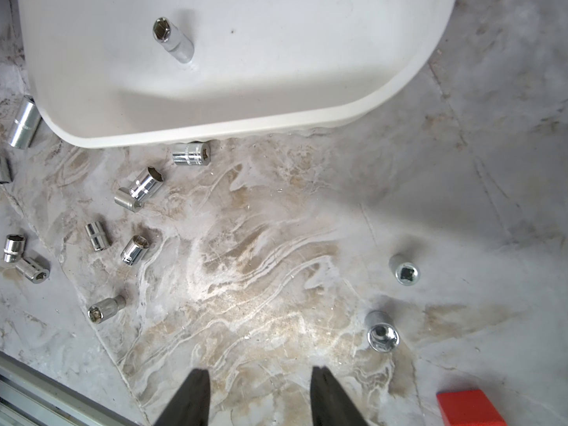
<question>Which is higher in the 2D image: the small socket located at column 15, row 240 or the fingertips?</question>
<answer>The small socket located at column 15, row 240.</answer>
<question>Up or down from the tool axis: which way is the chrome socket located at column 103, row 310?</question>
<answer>Down.</answer>
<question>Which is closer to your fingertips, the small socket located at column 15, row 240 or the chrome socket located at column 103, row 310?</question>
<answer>The chrome socket.</answer>
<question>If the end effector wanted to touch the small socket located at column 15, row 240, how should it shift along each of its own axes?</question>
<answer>Left: 0.258 m; down: 0.042 m; forward: 0.176 m.</answer>
